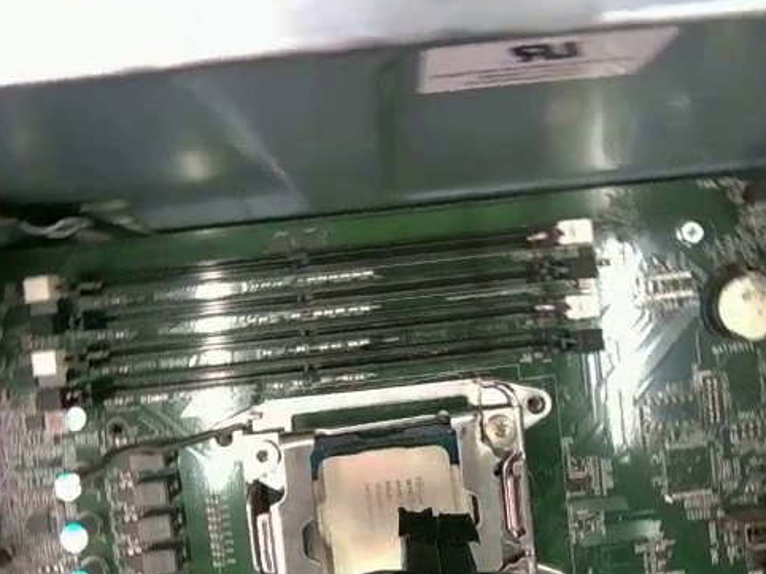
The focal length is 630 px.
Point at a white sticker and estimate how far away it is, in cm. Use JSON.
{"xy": [601, 53], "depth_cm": 8.0}
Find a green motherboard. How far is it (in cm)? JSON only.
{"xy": [46, 358], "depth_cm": 17.1}
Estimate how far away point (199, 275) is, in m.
0.19
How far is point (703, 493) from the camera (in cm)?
19.4
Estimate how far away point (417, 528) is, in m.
0.15
